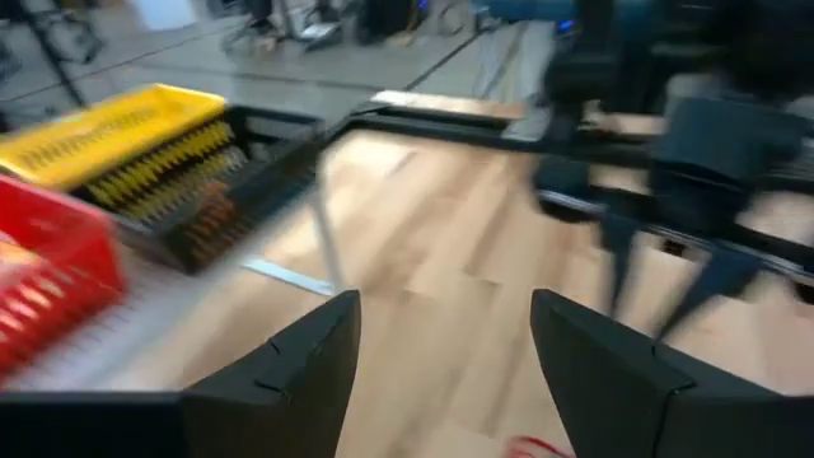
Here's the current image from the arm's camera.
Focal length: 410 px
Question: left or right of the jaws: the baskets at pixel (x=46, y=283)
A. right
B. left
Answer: B.

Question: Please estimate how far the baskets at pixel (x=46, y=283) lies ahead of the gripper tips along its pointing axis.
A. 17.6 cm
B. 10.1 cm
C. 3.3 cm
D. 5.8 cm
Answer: B.

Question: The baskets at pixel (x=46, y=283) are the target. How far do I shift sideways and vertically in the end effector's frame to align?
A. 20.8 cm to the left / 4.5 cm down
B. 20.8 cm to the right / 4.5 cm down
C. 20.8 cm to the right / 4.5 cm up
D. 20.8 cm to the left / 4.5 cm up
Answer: A.

